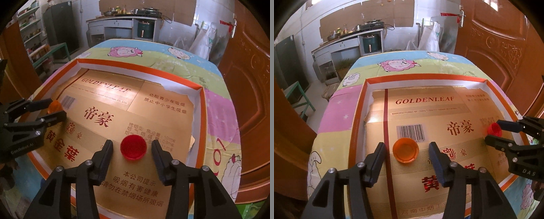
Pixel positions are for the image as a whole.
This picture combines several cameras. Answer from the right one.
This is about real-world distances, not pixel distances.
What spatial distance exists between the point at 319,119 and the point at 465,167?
1.462 m

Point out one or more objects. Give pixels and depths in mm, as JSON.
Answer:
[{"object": "orange cap", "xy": [405, 150], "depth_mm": 114}]

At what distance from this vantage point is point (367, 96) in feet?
0.574

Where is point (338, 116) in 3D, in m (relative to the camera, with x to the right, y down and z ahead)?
(-0.129, -0.002, 0.161)

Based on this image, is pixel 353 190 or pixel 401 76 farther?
pixel 401 76

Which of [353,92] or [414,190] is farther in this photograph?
[353,92]

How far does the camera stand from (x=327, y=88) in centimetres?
87.7

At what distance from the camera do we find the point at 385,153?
0.363 ft

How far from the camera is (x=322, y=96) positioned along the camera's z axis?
0.823 metres

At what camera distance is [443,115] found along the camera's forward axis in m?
0.158

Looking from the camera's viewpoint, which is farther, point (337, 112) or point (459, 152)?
point (337, 112)

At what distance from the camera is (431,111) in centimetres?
16.3

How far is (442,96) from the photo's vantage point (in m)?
0.191

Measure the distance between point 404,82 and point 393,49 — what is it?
5.966ft

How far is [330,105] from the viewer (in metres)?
0.179

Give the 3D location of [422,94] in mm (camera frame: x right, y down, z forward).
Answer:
(27, -44, 193)

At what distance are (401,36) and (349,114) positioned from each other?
74.82 inches

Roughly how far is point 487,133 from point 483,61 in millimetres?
690
